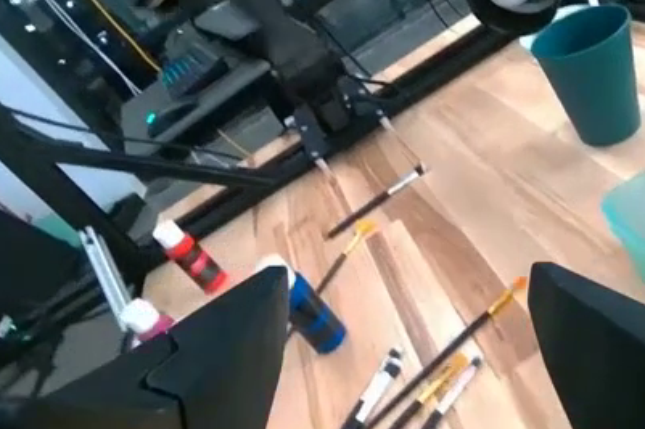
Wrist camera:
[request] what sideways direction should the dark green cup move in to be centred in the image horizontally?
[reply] left
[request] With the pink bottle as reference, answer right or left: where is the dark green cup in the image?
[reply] right
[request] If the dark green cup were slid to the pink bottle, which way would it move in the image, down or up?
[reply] down
